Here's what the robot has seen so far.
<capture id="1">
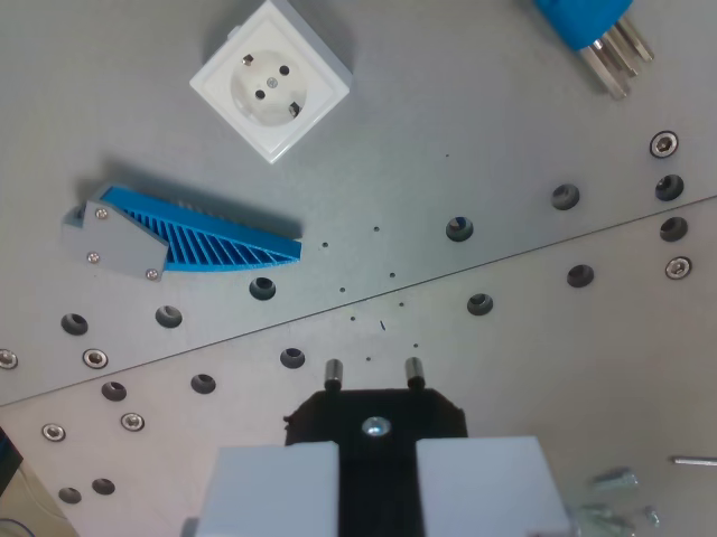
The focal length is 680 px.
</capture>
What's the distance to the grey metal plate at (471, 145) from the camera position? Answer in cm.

Approximately 42 centimeters

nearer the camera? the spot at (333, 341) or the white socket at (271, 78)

The white socket at (271, 78)

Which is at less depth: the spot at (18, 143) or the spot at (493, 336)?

The spot at (18, 143)

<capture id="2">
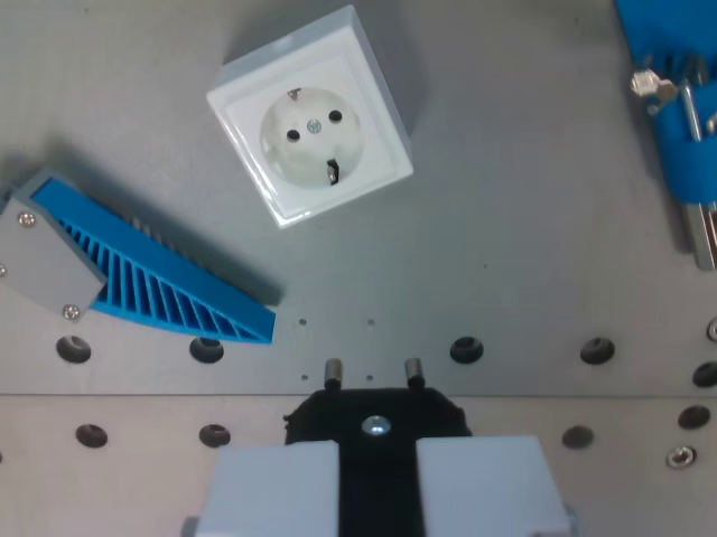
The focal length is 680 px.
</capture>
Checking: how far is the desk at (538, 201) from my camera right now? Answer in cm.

Approximately 33 centimeters

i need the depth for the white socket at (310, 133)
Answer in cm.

Approximately 27 centimeters

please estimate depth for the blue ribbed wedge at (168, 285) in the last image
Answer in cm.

Approximately 31 centimeters

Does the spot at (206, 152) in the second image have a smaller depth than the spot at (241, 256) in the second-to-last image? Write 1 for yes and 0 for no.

1

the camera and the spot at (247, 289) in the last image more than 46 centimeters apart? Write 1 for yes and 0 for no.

0

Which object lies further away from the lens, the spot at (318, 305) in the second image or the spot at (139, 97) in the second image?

The spot at (318, 305) in the second image

